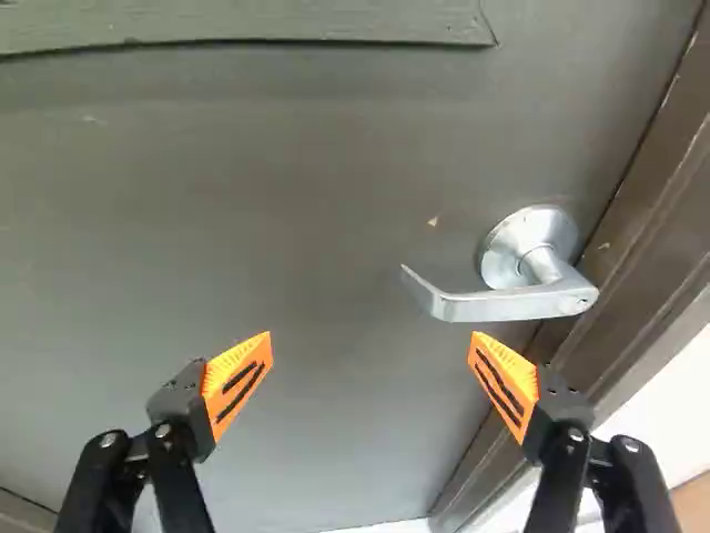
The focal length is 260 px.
1. round mounting plate visible?
Yes
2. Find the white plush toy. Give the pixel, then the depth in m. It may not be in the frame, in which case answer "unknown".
unknown
